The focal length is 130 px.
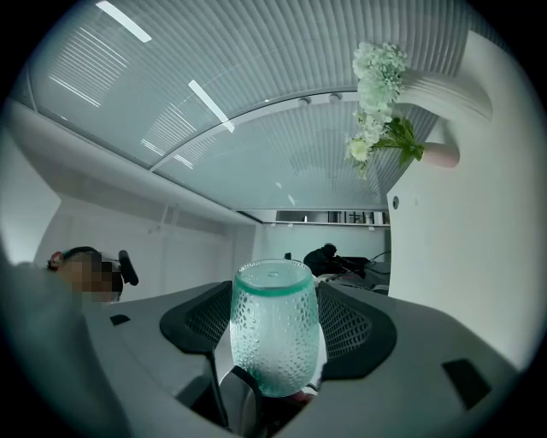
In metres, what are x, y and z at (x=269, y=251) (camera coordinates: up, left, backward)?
(-0.592, 0.078, -2.448)

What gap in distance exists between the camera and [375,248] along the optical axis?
180.4 centimetres

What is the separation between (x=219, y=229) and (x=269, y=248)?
139.9cm

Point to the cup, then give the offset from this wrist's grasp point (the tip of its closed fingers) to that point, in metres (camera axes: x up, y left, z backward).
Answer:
(274, 316), offset (-0.009, -0.008, 0.033)

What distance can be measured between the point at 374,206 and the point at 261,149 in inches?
45.28

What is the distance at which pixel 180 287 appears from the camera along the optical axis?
6.549ft

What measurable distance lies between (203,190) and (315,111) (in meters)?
1.184

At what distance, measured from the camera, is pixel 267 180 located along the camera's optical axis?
0.902m

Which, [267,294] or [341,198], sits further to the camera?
[341,198]

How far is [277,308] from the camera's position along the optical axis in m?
0.074

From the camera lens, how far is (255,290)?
0.252 ft

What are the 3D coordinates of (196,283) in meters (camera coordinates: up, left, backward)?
(-1.304, 1.615, -2.331)

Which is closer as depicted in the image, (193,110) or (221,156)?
(193,110)

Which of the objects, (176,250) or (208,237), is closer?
(176,250)

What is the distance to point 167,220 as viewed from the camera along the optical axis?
1794 mm

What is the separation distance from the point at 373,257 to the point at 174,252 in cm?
341.6

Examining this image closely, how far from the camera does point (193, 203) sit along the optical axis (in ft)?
5.241

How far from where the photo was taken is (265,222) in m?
2.620
